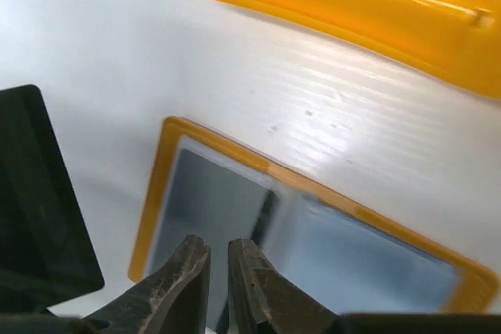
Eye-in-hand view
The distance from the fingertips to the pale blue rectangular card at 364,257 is 7 centimeters.
